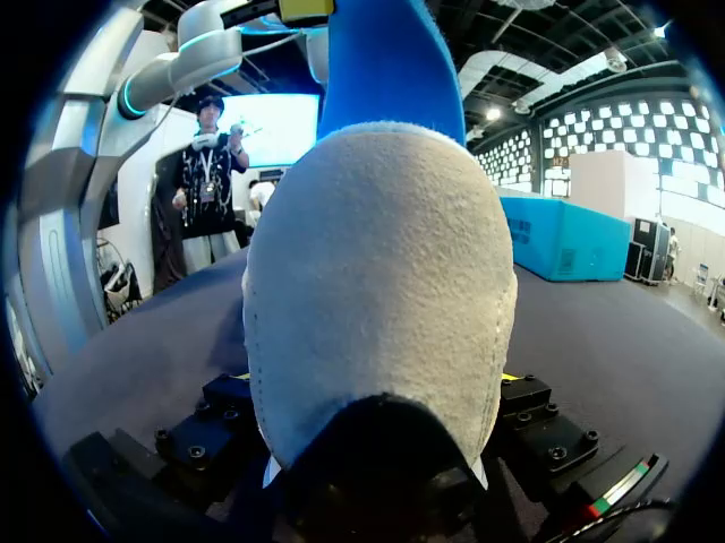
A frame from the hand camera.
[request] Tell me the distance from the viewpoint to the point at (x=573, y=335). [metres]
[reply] It's roughly 0.179 metres from the lens.
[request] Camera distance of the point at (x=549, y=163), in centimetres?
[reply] 420.2 centimetres, roughly.
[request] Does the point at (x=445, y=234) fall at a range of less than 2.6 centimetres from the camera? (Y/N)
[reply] N
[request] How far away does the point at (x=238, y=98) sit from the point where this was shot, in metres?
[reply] Close to 1.260 metres.
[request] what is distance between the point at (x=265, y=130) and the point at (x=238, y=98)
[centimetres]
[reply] About 42.2 centimetres, straight-line.
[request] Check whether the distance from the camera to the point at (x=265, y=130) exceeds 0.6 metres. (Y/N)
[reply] Y
